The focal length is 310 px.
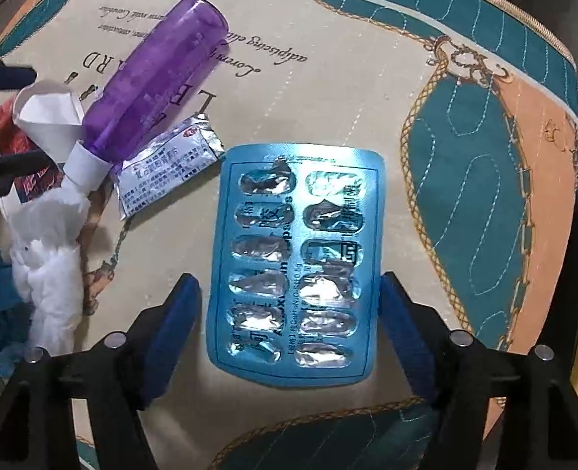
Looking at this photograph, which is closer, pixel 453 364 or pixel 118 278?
pixel 453 364

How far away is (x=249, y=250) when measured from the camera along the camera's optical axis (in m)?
0.12

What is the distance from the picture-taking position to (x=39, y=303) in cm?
10.3

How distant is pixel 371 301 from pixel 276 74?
0.11 metres

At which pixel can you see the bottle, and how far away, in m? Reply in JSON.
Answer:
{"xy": [152, 81], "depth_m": 0.117}

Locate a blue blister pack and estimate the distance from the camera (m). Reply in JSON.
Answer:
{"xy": [296, 260], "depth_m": 0.116}

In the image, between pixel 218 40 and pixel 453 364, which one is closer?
pixel 453 364

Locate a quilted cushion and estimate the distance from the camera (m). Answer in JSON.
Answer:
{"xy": [465, 186], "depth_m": 0.123}

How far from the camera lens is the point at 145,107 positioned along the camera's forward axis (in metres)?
0.12

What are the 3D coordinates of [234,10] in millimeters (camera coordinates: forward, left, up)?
(140, 32, 129)

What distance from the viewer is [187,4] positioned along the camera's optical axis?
4.32 inches

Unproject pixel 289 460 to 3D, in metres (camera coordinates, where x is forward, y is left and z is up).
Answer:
(0.116, 0.000, -0.107)

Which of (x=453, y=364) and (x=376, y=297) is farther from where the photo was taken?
(x=376, y=297)

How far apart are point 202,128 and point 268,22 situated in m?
0.07

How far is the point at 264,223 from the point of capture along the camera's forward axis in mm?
120

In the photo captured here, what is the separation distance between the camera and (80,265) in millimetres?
130

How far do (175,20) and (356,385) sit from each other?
0.18 meters

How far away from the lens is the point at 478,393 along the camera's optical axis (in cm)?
5.6

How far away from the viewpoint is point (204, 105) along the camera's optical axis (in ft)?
0.44
